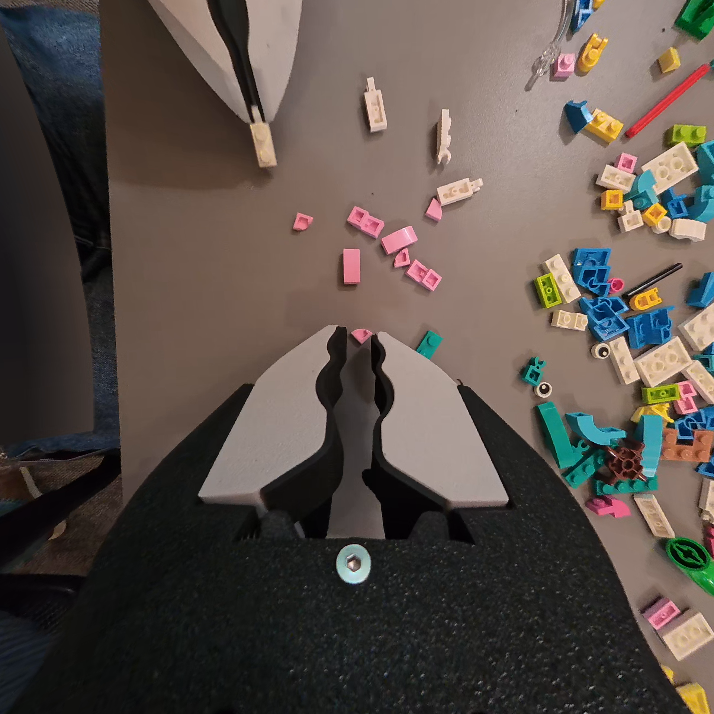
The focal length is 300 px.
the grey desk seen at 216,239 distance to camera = 14.9 cm
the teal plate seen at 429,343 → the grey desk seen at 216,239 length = 11.8 cm
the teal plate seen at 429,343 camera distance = 14.8 cm
